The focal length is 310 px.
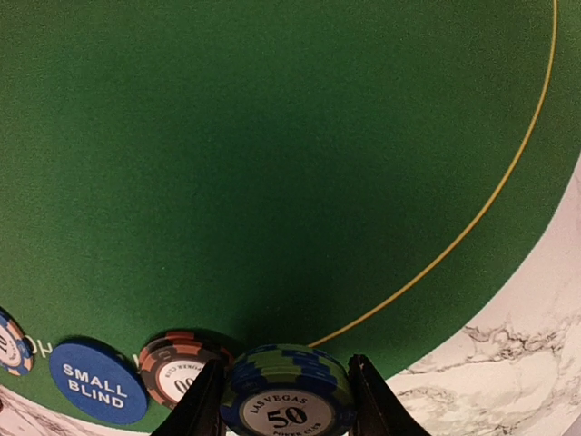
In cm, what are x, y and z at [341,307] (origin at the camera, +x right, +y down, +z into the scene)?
(2.0, 3.1, 10.3)

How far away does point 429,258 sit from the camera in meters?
0.10

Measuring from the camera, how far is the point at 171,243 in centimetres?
9.3

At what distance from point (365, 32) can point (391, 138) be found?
0.03 meters

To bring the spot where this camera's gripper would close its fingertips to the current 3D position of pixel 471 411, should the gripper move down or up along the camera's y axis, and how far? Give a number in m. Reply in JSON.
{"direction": "down", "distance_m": 0.059}

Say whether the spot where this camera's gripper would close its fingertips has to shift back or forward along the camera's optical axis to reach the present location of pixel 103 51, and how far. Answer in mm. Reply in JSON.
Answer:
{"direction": "back", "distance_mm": 17}

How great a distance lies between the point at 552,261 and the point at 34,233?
0.720 ft

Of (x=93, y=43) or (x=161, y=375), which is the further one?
(x=161, y=375)

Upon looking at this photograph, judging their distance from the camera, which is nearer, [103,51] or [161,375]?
[103,51]

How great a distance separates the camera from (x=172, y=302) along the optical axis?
9.9 cm

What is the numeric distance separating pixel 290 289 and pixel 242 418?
44 millimetres

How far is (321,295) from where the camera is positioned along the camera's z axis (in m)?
0.10

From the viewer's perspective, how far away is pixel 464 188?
3.72 inches

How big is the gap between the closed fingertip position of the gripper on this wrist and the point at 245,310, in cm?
2.6

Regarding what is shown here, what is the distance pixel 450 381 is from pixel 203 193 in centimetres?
13.9

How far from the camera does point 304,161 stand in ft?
0.29

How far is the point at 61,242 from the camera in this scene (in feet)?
0.30

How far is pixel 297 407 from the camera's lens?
0.241ft

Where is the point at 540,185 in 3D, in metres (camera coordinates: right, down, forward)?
(0.104, -0.012, 0.096)

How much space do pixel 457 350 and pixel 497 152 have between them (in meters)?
0.09

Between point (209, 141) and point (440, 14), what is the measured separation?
8.6 centimetres

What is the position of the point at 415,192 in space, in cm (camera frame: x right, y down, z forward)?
(4.2, -0.8, 9.4)

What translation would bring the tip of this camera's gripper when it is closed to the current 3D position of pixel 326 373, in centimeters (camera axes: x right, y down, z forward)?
(1.0, -1.1, -2.0)

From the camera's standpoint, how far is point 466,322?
0.11 m
